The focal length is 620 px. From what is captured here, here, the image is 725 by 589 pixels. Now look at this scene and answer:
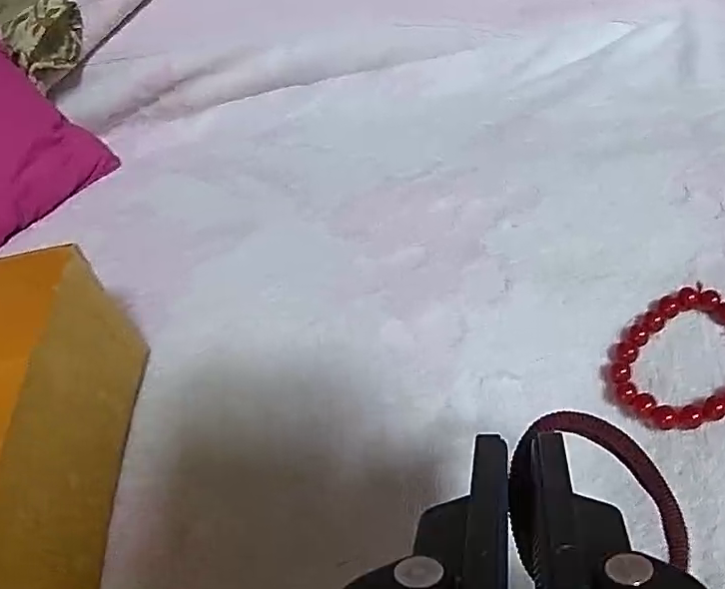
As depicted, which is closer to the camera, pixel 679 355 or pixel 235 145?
pixel 679 355

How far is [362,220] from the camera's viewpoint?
0.995 feet

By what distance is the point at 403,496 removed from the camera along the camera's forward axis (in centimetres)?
19.5

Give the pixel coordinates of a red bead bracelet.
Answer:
(690, 356)

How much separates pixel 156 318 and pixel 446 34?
319mm

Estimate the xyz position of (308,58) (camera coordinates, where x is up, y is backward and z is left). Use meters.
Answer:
(0.185, -0.464, 0.050)

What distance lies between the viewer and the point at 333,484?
0.203 meters

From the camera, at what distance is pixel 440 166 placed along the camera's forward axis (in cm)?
32.4

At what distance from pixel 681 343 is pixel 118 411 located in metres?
0.222

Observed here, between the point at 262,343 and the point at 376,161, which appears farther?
the point at 376,161

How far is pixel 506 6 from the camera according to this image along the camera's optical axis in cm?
46.6

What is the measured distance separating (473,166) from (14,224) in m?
0.315

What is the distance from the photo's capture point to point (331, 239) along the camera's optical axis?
0.973ft

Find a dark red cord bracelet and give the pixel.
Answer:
(633, 469)

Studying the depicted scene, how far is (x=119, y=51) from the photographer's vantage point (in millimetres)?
492

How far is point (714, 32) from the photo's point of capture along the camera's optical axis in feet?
1.377

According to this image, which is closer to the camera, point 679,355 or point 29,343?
point 679,355

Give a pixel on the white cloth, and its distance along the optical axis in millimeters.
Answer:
(408, 168), 330 millimeters

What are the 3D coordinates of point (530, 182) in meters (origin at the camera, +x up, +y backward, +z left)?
(0.057, -0.299, -0.084)

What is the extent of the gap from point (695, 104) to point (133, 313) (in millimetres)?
347
